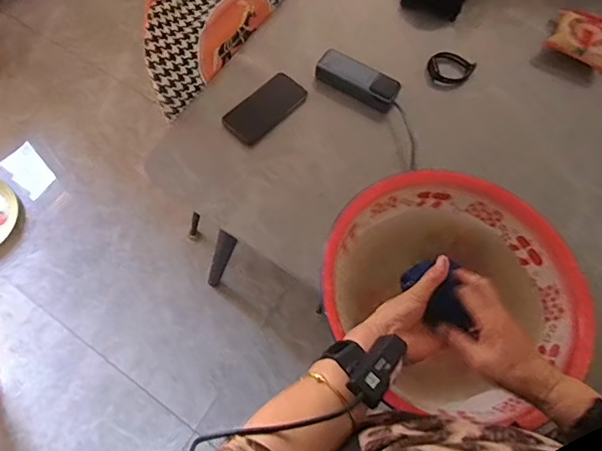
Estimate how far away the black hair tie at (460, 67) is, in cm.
95.6
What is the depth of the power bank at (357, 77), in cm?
93.2
